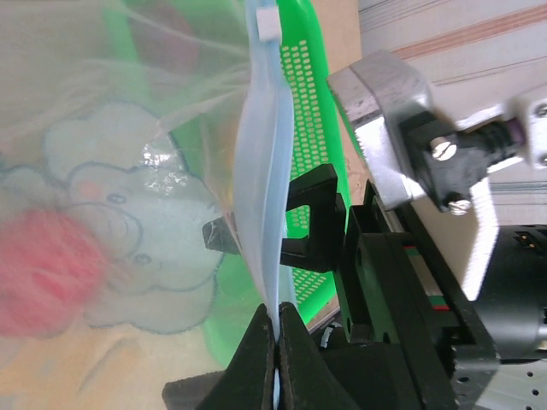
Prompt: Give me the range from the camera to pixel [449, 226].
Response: 4.5 inches.

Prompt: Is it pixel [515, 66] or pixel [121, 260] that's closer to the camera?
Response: Pixel [121, 260].

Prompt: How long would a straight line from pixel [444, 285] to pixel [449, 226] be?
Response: 0.8 inches.

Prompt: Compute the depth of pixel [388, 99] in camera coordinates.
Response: 3.6 inches.

